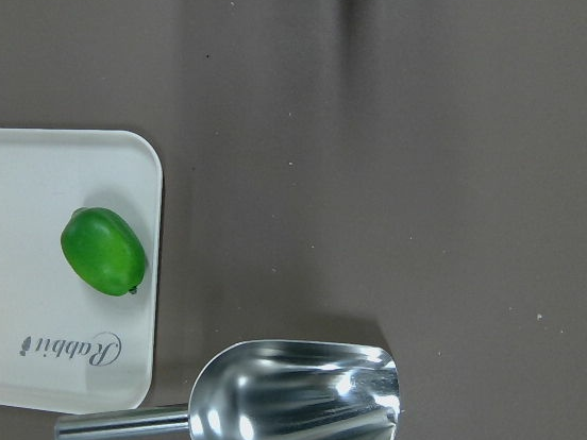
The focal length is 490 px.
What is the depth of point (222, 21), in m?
0.38
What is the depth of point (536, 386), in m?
0.34
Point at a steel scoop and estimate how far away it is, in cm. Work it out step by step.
Pixel: (279, 411)
Edge pixels: (117, 412), (399, 412)
Size in the image = 399 − 117 = 282 px
Actual size ≈ 19.7 cm
Distance = focal length × actual size ÷ size in the image = 490 × 19.7 ÷ 282 = 34.2 cm
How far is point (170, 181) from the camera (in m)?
0.38
